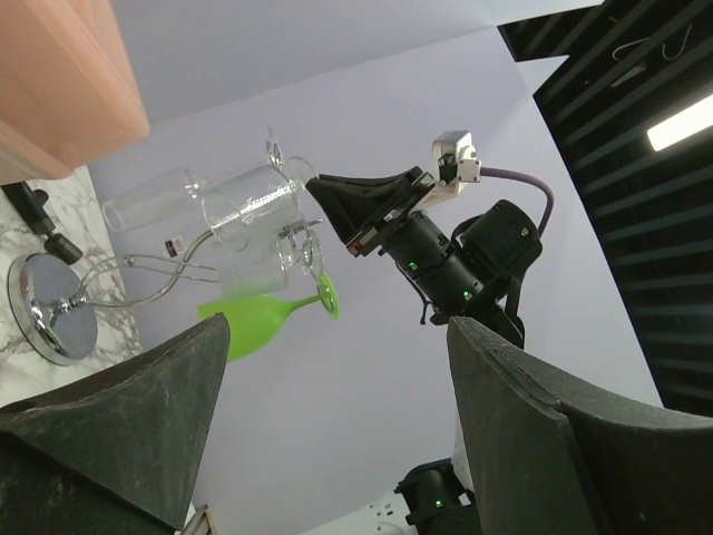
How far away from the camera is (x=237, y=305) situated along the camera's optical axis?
1.769ft

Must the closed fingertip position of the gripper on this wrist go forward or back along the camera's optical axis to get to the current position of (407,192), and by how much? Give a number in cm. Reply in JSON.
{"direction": "forward", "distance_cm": 26.1}

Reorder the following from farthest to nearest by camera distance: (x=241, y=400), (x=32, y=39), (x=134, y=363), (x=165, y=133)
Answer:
1. (x=165, y=133)
2. (x=241, y=400)
3. (x=32, y=39)
4. (x=134, y=363)

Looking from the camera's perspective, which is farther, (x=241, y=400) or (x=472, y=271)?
(x=241, y=400)

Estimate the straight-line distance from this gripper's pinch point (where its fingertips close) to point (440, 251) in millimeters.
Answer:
300

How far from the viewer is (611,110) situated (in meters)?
2.06

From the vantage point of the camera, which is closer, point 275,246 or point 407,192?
point 407,192

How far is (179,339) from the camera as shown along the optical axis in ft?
0.39

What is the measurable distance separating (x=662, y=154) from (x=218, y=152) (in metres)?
1.94

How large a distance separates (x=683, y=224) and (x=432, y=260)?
2.08 m

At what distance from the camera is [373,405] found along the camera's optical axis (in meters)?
0.85

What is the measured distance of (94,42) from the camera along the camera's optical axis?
0.37 m

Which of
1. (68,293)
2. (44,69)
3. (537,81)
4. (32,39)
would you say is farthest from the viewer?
(537,81)

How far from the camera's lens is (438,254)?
433mm

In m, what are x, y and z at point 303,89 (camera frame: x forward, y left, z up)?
(0.932, 0.120, 0.392)

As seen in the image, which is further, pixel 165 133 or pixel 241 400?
pixel 165 133

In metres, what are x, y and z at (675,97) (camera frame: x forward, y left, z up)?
(1.792, -1.313, 0.728)

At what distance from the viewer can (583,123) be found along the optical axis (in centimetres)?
224.5

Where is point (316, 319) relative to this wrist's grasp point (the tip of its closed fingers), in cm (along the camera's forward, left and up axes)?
(72.0, 7.8, -7.4)

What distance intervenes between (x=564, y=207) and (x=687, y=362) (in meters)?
1.88

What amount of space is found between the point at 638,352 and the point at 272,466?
0.78m

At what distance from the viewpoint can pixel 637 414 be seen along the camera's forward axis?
67 millimetres

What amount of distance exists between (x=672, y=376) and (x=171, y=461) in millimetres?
2859

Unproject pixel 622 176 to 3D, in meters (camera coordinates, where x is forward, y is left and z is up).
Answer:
(2.138, -1.299, 0.475)

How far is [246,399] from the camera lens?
842 mm

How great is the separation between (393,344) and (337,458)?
24.4cm

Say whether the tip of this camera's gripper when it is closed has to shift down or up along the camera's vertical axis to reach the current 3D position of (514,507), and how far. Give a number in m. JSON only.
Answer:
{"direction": "down", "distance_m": 0.030}
